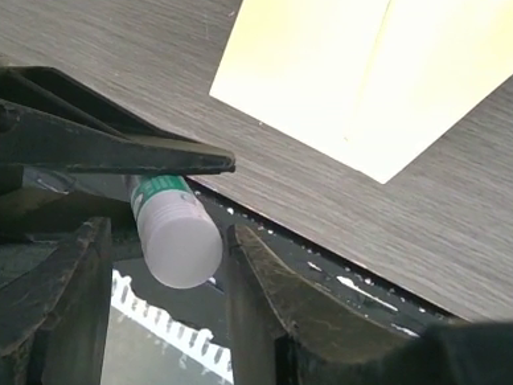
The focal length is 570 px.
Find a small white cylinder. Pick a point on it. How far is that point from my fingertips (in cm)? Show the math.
Where the fingertips would meet: at (165, 236), depth ≈ 14.9 cm
Small white cylinder: at (181, 238), depth ≈ 14.4 cm
Ahead = object depth − fingertip depth = 14.4 − 14.9 = -0.5 cm
Right of the fingertips ≈ 0.4 cm
Down from the fingertips ≈ 0.0 cm
Total distance = √(ahead² + right² + down²) = √((-0.5)² + 0.4² + 0.0²) = 0.6 cm
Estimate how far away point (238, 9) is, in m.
0.36
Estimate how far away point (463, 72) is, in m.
0.30
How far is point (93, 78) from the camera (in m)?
0.43
